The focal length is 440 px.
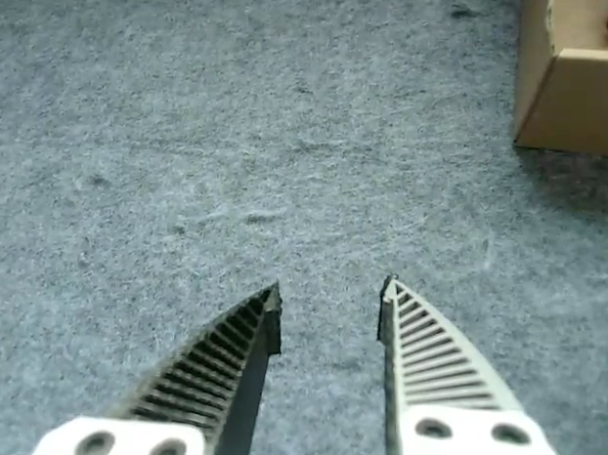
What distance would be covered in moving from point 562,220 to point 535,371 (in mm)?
60

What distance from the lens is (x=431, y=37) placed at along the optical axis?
0.224m

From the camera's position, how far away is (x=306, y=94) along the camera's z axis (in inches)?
8.70

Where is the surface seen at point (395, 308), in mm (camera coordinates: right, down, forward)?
(23, 21, 113)

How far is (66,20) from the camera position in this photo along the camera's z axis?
0.278 metres

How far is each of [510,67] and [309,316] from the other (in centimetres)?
14.9

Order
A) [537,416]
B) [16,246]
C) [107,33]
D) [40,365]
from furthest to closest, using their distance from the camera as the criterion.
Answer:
1. [107,33]
2. [16,246]
3. [40,365]
4. [537,416]

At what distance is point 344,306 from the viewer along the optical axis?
0.563 ft

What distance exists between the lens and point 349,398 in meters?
0.157

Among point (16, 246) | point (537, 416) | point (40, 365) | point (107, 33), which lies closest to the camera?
point (537, 416)

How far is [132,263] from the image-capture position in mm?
196

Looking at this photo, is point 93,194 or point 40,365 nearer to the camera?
point 40,365

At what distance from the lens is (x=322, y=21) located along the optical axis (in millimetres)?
241

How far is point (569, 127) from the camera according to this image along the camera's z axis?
0.560 ft

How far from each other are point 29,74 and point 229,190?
6.24 inches

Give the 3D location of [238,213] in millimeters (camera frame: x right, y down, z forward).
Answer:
(-29, -6, 197)

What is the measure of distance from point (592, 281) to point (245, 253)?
133mm

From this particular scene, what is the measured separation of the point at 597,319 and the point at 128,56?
0.858ft

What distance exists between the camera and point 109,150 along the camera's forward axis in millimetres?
226

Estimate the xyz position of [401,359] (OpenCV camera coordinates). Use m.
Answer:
(0.021, 0.028, 0.093)

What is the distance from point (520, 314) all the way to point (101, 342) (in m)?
0.164

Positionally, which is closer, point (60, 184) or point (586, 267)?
point (586, 267)

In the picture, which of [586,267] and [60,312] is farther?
[60,312]
